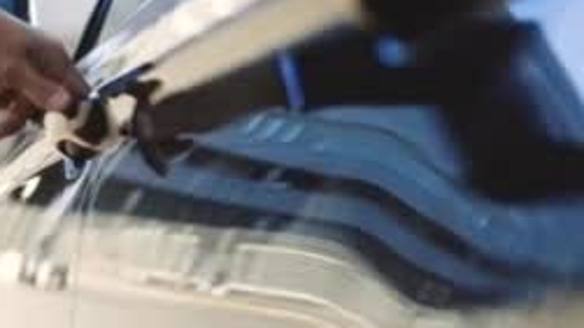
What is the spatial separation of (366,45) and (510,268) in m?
0.26

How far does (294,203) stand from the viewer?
4.44ft

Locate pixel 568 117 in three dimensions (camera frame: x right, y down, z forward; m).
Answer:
(0.14, -0.02, 0.96)

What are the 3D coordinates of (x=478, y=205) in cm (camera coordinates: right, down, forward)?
(11, 2, 106)

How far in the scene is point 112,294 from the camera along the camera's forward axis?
6.09ft

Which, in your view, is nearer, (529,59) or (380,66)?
(529,59)

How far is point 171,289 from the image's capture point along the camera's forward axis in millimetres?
1617

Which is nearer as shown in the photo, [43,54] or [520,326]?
[520,326]

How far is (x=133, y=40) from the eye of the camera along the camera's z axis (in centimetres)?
219

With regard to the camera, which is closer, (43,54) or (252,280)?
(252,280)

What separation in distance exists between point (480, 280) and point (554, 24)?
0.49ft

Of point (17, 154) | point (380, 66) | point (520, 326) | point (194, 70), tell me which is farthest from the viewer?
point (17, 154)

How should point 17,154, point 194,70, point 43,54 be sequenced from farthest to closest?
1. point 17,154
2. point 43,54
3. point 194,70

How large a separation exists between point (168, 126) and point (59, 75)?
0.96ft

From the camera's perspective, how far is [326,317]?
1237 millimetres

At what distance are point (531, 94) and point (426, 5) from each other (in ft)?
0.34

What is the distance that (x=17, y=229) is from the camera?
2.75 meters

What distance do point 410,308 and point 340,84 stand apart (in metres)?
0.22

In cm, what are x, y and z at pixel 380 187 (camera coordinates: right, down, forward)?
(6, 2, 120)

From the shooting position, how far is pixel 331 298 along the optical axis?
1.24m

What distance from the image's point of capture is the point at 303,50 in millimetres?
1329

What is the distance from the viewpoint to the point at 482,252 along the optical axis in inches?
40.8

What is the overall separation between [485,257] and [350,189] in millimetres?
234
